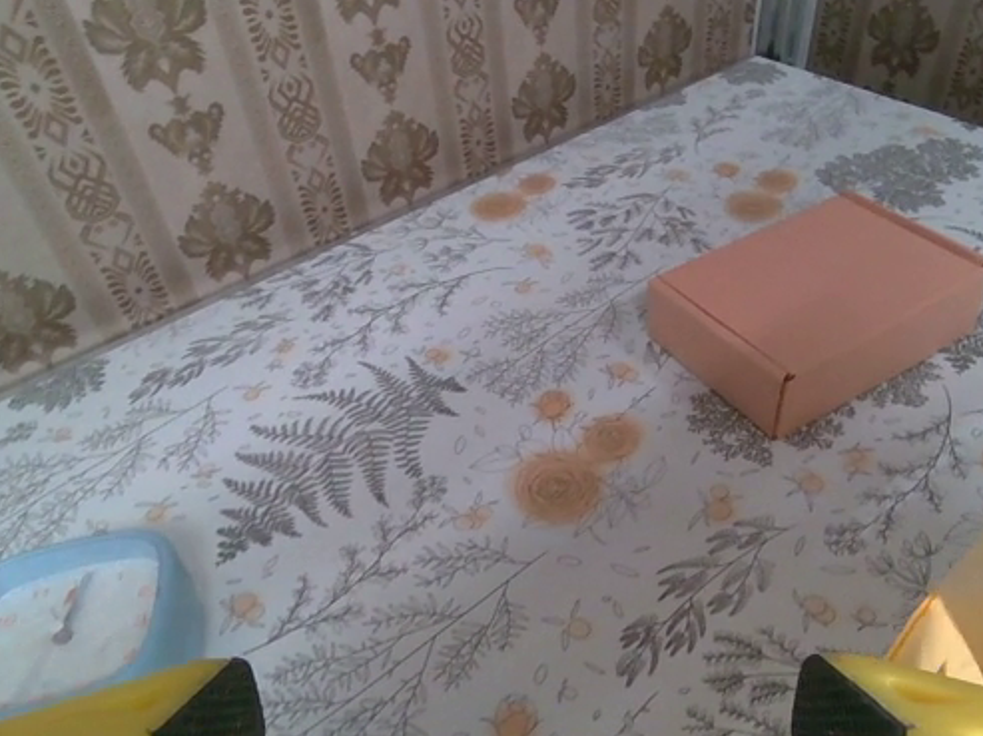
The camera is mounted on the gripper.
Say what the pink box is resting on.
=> The pink box is on a white surface printed with plants and flowers.
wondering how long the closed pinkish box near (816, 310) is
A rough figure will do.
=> 0.16 m
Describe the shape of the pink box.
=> A flat rectangular block
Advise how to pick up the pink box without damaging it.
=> Grip opposite sides gently, avoid crushing it
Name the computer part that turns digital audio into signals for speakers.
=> The sound card
